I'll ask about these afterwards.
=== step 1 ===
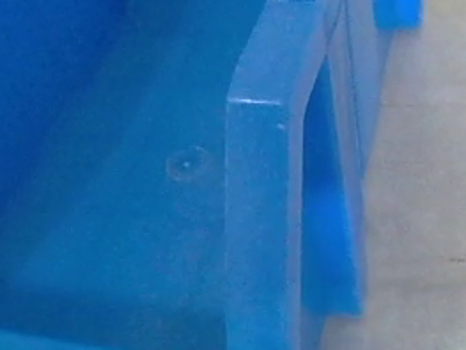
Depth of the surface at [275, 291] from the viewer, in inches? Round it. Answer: Approx. 5 in.
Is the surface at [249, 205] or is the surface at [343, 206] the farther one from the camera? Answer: The surface at [343, 206].
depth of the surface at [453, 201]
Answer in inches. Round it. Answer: Approx. 9 in.
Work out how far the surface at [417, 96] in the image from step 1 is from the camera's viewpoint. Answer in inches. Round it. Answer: Approx. 10 in.
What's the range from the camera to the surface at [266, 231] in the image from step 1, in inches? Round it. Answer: Approx. 5 in.
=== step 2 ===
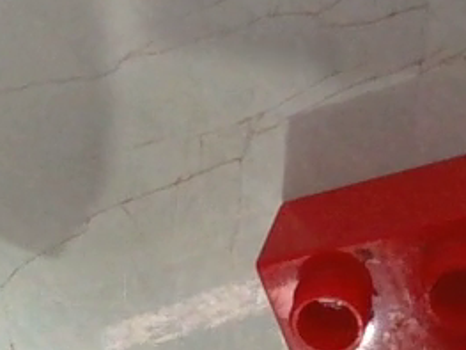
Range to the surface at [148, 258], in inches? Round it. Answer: Approx. 4 in.
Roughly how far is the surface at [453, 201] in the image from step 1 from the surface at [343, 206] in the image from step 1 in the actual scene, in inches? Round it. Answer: Approx. 3 in.
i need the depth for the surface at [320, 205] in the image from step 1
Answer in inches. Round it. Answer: Approx. 7 in.
